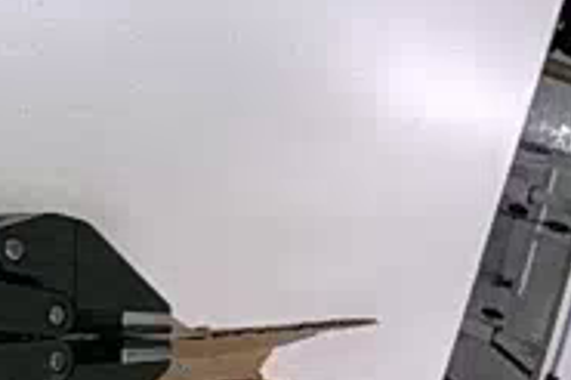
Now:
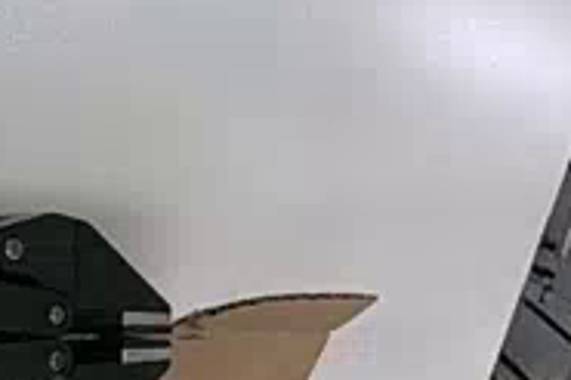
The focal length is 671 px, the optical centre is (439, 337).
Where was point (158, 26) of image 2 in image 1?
[80, 137]
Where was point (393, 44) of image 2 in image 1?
[308, 134]
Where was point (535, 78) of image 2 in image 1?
[451, 152]
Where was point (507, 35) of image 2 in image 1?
[420, 116]
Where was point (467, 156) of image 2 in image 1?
[388, 225]
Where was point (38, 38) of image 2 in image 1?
out of view
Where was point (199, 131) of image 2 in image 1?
[122, 224]
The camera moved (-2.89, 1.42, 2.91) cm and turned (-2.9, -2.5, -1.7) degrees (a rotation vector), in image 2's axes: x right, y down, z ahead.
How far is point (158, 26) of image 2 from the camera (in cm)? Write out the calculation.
In image 1: (80, 137)
Lens distortion: small
Corrected for the turn = (80, 137) rotated by (2.9, 2.5, 1.7) degrees = (118, 94)
Shift in y = 94 − 26 = 68 px
Pixels from centre = 94 − 337 = -243 px
Depth = (focal length × move down − pixels from centre × move ahead) / shift = (671 × 1.42 − (-243) × 2.91) / 68 = (952.82 − (-707.13)) / 68 = 1659.95 / 68 = 24.4 cm
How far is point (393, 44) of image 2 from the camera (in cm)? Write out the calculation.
In image 1: (308, 134)
Lens distortion: small
Corrected for the turn = (308, 134) rotated by (2.9, 2.5, 1.7) degrees = (343, 95)
Shift in y = 95 − 44 = 51 px
Pixels from centre = 95 − 337 = -242 px
Depth = (focal length × move down − pixels from centre × move ahead) / shift = (671 × 1.42 − (-242) × 2.91) / 51 = (952.82 − (-704.22)) / 51 = 1657.04 / 51 = 32.5 cm
